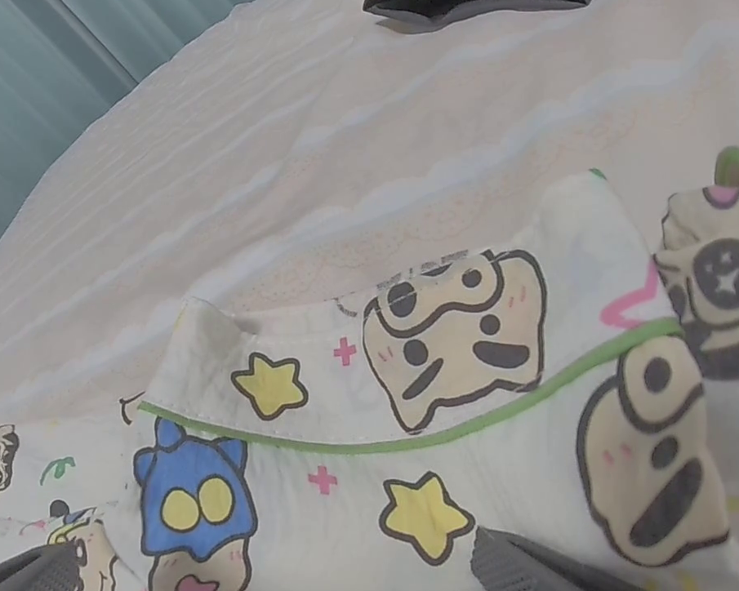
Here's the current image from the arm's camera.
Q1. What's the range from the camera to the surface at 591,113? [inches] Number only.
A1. 5.4

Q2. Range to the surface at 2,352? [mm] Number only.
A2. 279

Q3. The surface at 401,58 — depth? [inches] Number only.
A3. 9.1

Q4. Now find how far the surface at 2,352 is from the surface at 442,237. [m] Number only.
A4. 0.378

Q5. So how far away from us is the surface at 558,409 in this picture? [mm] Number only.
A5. 77

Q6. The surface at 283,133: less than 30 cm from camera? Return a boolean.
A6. true

